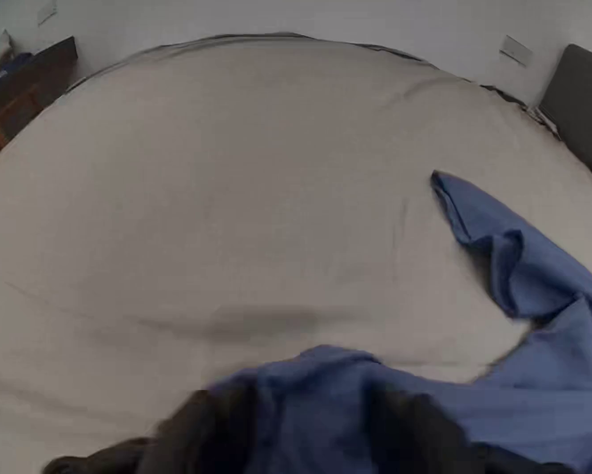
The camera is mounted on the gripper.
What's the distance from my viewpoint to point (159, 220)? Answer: Roughly 152 millimetres.
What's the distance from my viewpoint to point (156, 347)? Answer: Roughly 100 millimetres.
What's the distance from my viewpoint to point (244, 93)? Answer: Roughly 308 millimetres.
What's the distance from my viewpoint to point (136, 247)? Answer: Roughly 137 millimetres.
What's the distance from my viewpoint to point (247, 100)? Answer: Roughly 288 millimetres.
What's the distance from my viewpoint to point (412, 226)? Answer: Roughly 159 millimetres.
